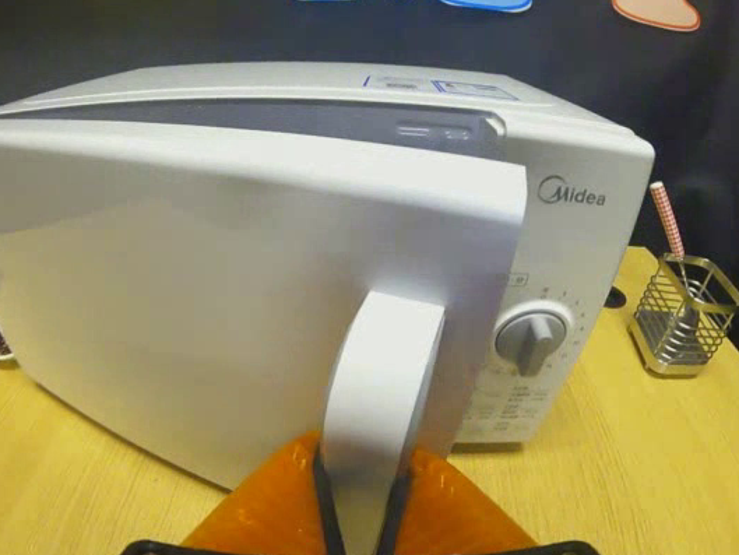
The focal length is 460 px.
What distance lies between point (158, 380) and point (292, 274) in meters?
0.112

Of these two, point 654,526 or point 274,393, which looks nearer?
point 274,393

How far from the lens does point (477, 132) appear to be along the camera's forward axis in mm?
174

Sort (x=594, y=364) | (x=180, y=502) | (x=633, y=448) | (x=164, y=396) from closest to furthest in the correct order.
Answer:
(x=164, y=396), (x=180, y=502), (x=633, y=448), (x=594, y=364)

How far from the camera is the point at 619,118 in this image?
1.862 feet

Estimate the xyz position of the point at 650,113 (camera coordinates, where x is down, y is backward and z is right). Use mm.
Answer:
(-277, -555, 427)

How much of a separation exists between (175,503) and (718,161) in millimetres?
822

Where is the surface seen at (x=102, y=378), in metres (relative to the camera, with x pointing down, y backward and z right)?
(0.065, -0.215, -0.146)

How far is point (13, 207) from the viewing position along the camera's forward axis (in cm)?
16.1

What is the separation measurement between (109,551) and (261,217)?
0.872 ft

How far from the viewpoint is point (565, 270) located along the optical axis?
0.649 ft

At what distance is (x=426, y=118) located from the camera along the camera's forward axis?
175 mm

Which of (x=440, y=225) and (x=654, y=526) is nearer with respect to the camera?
(x=440, y=225)

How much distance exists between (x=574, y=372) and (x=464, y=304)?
0.296 m

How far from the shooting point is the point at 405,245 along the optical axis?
0.113 metres

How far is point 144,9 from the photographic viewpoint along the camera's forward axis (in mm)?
509

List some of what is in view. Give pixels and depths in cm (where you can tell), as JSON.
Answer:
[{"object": "microwave", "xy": [351, 269], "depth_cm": 12.1}, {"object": "wire cup", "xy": [686, 313]}, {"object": "door handle", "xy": [379, 394], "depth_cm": 10.8}, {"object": "wooden table", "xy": [658, 492], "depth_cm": 24.5}]

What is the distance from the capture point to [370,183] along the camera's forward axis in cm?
10.7
